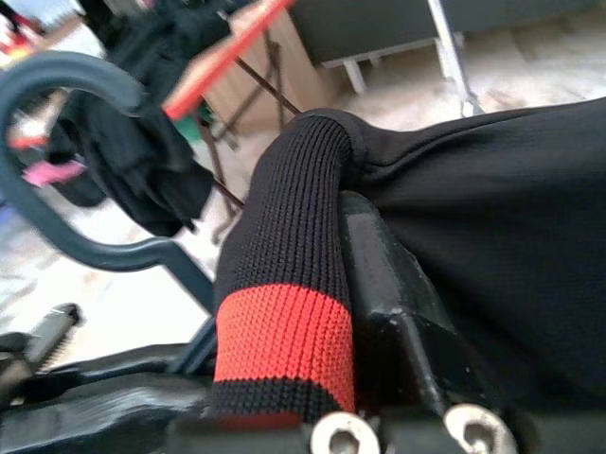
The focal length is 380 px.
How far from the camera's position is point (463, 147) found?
0.086 m

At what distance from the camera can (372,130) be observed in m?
0.089

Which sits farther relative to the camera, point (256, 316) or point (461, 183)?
point (461, 183)

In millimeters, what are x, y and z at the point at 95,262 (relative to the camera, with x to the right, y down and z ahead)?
(-64, 12, 116)

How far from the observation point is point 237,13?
2.344ft

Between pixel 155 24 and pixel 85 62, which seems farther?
pixel 155 24

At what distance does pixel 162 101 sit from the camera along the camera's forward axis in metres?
0.567

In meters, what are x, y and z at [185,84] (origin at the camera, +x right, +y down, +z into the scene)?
(-0.181, -0.217, 0.583)

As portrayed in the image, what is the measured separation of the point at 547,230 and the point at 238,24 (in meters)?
0.715

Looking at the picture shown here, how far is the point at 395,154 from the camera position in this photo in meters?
0.087

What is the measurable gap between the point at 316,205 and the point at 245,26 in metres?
0.685

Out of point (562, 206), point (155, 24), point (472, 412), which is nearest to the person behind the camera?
point (472, 412)

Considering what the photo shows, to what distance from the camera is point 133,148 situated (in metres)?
0.596

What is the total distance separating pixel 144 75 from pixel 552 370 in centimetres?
66.2

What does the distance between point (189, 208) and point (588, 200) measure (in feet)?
2.243

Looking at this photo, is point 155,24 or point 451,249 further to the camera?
point 155,24

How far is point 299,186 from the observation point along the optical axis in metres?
0.065

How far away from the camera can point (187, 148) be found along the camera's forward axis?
606 millimetres

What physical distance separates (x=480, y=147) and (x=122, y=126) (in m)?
0.622

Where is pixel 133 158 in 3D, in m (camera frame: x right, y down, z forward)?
(-0.269, -0.106, 0.601)

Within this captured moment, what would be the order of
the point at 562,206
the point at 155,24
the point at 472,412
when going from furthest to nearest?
the point at 155,24 > the point at 562,206 > the point at 472,412

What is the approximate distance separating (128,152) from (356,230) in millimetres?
622

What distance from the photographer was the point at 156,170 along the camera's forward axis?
0.640 meters
